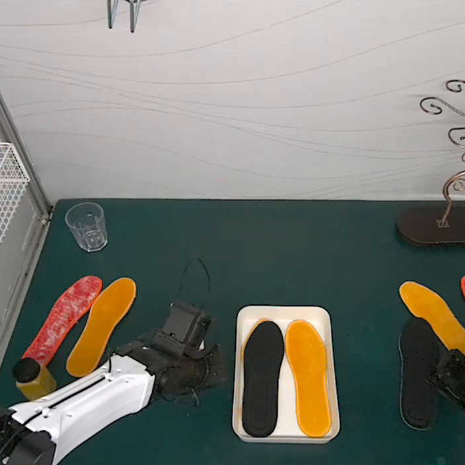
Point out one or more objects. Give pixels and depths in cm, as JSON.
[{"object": "clear drinking glass", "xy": [86, 220], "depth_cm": 114.9}, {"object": "dark metal jewelry stand", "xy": [432, 225], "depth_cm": 119.3}]
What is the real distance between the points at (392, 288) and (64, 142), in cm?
81.9
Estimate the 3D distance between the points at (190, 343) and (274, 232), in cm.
50.7
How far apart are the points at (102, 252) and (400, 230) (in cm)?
71.6
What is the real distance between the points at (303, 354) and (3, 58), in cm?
84.0
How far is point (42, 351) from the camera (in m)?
0.972
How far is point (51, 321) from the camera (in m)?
1.013
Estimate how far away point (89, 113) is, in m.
1.065
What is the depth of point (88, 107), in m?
1.051
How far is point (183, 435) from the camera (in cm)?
88.1
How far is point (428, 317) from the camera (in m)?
1.032
